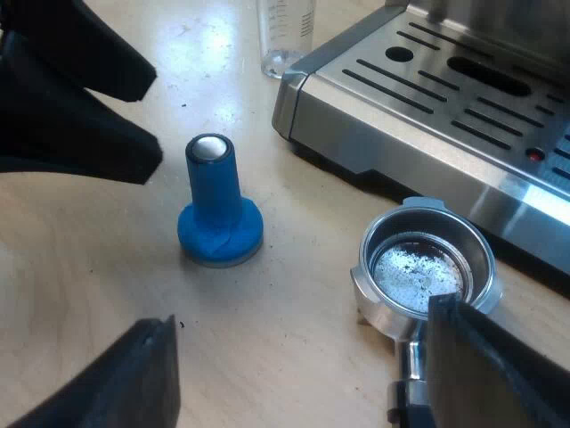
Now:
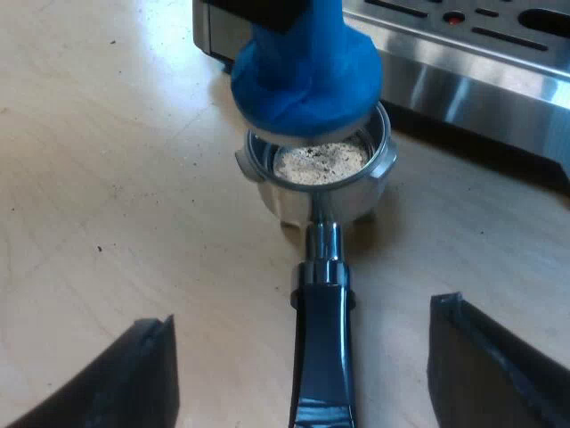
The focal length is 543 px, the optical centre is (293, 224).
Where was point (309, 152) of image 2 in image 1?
[406, 268]
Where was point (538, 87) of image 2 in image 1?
out of view
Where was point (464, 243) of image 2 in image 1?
hidden
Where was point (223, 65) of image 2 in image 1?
[294, 148]
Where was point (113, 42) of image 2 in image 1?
[184, 105]
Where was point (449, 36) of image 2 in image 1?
[532, 172]
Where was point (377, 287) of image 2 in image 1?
hidden
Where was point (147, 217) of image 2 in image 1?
[227, 296]
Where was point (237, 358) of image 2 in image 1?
out of view
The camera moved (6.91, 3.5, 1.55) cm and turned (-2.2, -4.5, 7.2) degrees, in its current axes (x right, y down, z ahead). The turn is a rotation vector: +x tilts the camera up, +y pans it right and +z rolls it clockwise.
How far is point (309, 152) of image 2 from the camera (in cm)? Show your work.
In image 1: (406, 268)
Lens distortion: small
Corrected for the turn = (406, 268) rotated by (2.2, 4.5, -7.2) degrees = (454, 230)
Disparity in x = 454 − 309 = 145 px
Pixels from centre = 454 − 293 = 161 px
Depth = (focal length × move right − pixels from centre × move ahead) / disparity = (543 × 6.91 − 161 × 1.55) / 145 = (3752.13 − 249.55) / 145 = 3502.58 / 145 = 24.2 cm
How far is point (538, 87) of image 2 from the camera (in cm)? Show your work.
In image 1: out of view, so can't triangulate
Depth by eye ≈ 23.7 cm
